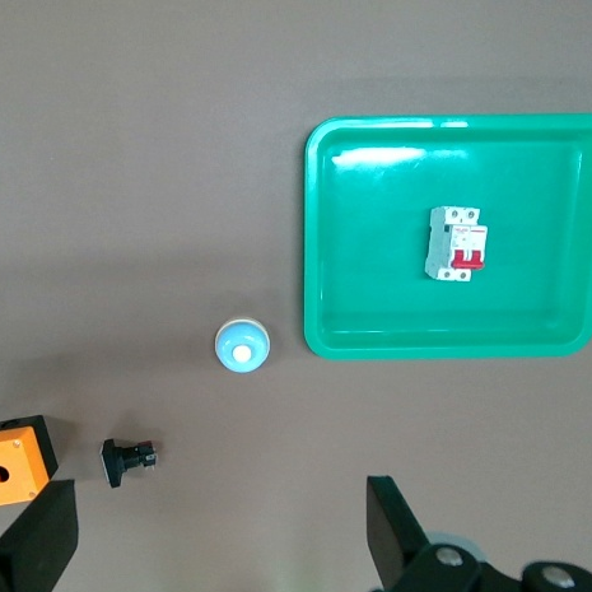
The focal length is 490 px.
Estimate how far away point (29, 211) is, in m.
0.555
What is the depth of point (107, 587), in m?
0.674
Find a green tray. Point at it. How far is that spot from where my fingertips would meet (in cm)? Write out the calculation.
Where the fingertips would meet: at (221, 486), depth: about 16.4 cm
Green tray: at (378, 306), depth: about 57.9 cm
Forward = object depth - fingertip depth = 57.9 - 16.4 = 41.5 cm
Right of the fingertips: about 15.7 cm
Down from the fingertips: about -6.1 cm
Distance = sqrt(forward^2 + right^2 + down^2) = sqrt(41.5^2 + 15.7^2 + (-6.1)^2) = 44.8 cm
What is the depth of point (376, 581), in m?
0.671
